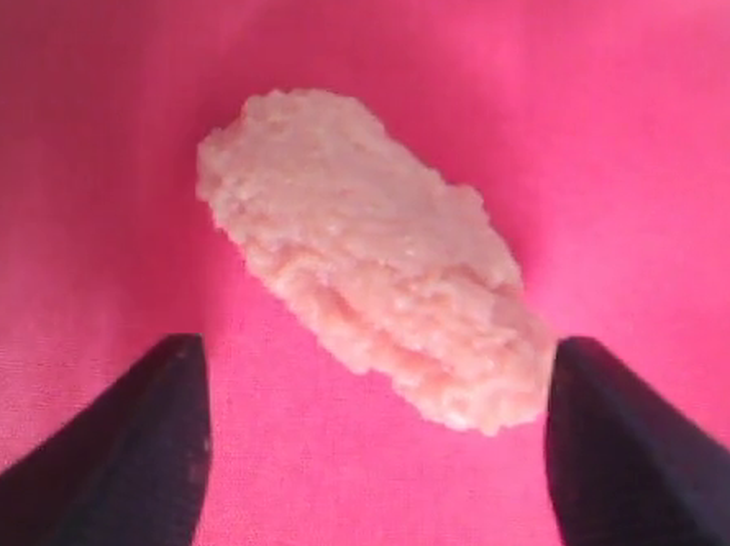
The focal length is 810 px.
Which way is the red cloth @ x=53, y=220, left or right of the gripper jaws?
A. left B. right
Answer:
A
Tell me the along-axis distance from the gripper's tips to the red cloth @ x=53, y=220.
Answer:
1.6 cm
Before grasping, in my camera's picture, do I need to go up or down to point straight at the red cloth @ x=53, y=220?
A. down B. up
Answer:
B
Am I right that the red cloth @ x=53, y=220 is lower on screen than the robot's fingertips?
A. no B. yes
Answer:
A
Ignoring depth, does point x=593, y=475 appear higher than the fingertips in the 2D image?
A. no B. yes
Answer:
A
